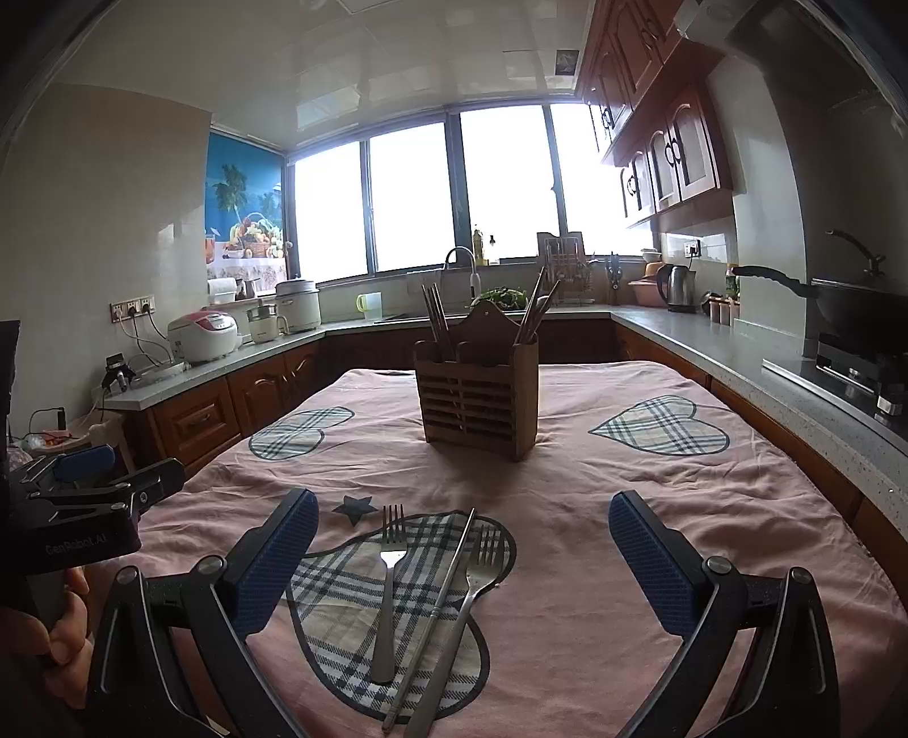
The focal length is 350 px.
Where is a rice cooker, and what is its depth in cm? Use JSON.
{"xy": [200, 336], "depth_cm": 112.4}
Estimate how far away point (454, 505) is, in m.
0.333
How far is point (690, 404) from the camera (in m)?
0.481
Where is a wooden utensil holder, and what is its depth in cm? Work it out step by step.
Position in the image: (477, 406)
Endpoints: (420, 402), (538, 400)
Apparent size = sqrt((538 - 420)^2 + (402 - 400)^2) = 118 px
Physical size ≈ 15.7 cm
Depth = focal length * physical size / apparent size = 350 * 15.7 / 118 = 46.6 cm
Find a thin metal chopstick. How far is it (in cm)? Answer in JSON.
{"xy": [458, 552], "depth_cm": 26.9}
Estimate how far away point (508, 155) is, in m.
1.980
